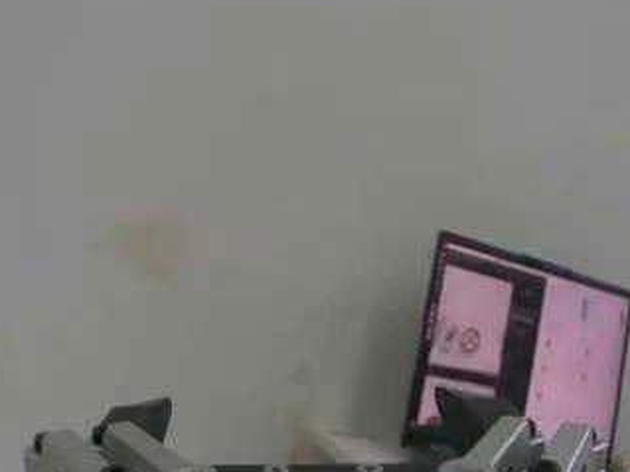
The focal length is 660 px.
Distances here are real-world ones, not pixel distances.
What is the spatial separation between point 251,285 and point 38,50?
0.334 m

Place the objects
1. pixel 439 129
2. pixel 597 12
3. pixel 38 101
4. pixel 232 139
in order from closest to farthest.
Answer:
1. pixel 38 101
2. pixel 232 139
3. pixel 439 129
4. pixel 597 12

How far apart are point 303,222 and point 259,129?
11.9 centimetres

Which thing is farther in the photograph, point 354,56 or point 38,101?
point 354,56

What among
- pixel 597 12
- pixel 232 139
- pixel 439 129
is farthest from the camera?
pixel 597 12

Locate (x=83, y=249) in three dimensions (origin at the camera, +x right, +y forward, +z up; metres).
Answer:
(-0.240, 0.666, -0.014)

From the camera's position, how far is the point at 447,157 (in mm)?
862

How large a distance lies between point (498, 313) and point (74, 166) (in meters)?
0.522

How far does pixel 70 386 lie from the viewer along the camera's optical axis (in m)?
0.663

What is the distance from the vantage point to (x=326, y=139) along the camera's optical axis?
2.586ft

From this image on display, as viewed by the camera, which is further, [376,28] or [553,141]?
[553,141]

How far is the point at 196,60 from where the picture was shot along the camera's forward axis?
2.350 feet

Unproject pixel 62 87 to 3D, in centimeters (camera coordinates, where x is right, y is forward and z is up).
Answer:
(-25.6, 65.2, 15.0)

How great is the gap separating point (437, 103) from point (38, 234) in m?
0.511

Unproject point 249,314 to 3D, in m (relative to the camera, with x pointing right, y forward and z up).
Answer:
(-0.076, 0.749, -0.091)

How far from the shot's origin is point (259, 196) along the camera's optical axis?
75.3 centimetres

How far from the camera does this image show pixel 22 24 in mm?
633

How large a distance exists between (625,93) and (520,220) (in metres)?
0.269

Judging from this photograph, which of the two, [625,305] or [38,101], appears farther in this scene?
[625,305]

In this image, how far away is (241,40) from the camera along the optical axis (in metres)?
0.739

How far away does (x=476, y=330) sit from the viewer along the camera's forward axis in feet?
2.602

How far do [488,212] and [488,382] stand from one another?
0.750 feet

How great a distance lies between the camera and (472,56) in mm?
877
